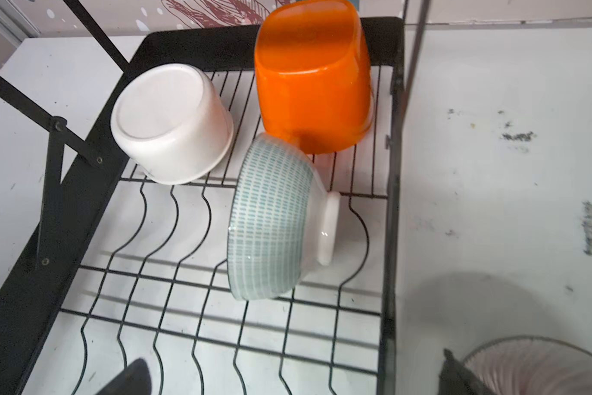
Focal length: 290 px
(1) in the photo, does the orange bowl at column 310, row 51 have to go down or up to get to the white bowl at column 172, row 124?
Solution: Down.
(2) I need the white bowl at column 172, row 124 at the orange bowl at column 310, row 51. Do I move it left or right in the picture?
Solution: Right.
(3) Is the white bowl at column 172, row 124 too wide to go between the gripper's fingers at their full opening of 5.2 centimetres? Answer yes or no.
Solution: Yes.
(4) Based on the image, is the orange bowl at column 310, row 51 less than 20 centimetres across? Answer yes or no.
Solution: Yes.
